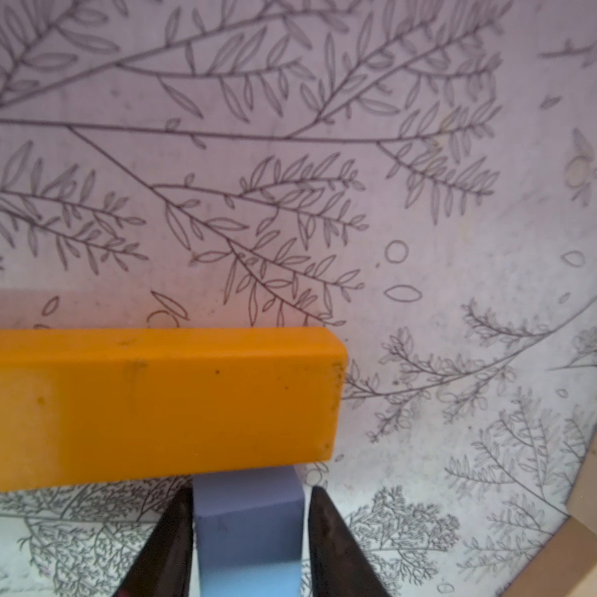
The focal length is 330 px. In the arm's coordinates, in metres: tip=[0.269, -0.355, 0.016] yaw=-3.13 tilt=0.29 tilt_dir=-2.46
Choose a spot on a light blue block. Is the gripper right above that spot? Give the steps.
Light blue block: at (248, 538)
Spot straight below the gripper: (253, 498)
Gap right in the picture: about -0.005 m
Gap up in the picture: about 0.002 m
Picture right, in the arm's axes = (cos(yaw), sin(yaw)) = (cos(-3.13), sin(-3.13)) = (-1.000, -0.012)
Picture up, in the arm's axes = (-sin(yaw), cos(yaw)) = (0.012, -1.000)
Move = gap right * picture right + gap up * picture up = -0.005 * (-1.000, -0.012) + 0.002 * (0.012, -1.000) = (0.005, -0.002) m
New position = tip + move = (0.269, -0.355) + (0.005, -0.002) = (0.274, -0.357) m
Length of the move = sqrt(0.005^2 + (-0.002)^2) = 0.005 m
Lined up (within 0.02 m)? 0.005 < 0.02, so yes
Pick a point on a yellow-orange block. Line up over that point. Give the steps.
Yellow-orange block: at (108, 408)
Spot straight below the gripper: (253, 498)
Gap right in the picture: about -0.033 m
Gap up in the picture: about 0.038 m
Picture right, in the arm's axes = (cos(yaw), sin(yaw)) = (cos(-3.13), sin(-3.13)) = (-1.000, -0.012)
Picture up, in the arm's axes = (-sin(yaw), cos(yaw)) = (0.012, -1.000)
Move = gap right * picture right + gap up * picture up = -0.033 * (-1.000, -0.012) + 0.038 * (0.012, -1.000) = (0.033, -0.038) m
New position = tip + move = (0.269, -0.355) + (0.033, -0.038) = (0.302, -0.393) m
Length of the move = sqrt(0.033^2 + (-0.038)^2) = 0.050 m
Lined up already (within 0.02 m)? 0.050 >= 0.02, so no
